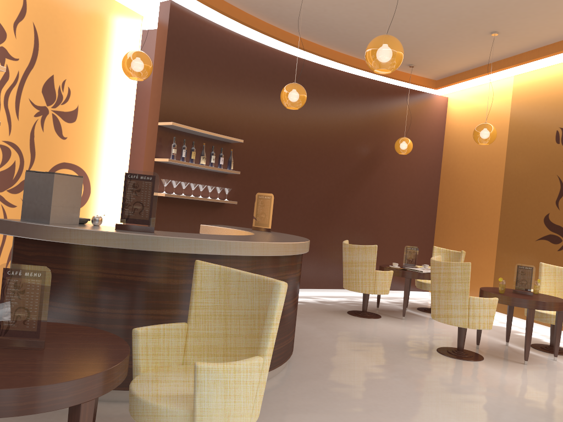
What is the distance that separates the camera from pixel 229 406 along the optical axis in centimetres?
206

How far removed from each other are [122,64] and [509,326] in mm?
5244

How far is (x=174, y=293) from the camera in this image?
3199 millimetres

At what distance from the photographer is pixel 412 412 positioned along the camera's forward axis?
3.48m

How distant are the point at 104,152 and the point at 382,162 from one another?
4.75m

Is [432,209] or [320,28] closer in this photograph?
[320,28]

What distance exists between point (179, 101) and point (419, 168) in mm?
4791

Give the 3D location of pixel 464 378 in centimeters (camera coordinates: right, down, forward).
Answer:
(165, 151, 440)

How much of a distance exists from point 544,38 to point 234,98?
4282 millimetres

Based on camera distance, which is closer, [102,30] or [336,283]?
[102,30]

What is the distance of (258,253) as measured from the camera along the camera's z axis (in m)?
3.48

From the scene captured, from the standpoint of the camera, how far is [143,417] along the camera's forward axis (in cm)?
210

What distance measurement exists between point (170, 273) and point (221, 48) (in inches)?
175

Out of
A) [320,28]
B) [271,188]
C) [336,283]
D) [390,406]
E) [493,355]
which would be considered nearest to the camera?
[390,406]

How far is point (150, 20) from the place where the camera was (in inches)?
276

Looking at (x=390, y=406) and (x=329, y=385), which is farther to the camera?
(x=329, y=385)

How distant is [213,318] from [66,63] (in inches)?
171

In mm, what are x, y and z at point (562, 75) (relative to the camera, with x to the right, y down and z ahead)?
(4032, -1947, 7003)

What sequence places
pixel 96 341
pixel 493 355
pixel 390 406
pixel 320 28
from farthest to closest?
pixel 320 28
pixel 493 355
pixel 390 406
pixel 96 341

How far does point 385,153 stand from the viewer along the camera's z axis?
28.6 feet

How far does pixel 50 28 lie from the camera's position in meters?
5.43

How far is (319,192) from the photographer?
8110 mm

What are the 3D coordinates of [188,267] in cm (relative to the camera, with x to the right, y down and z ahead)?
(-62, 38, 323)
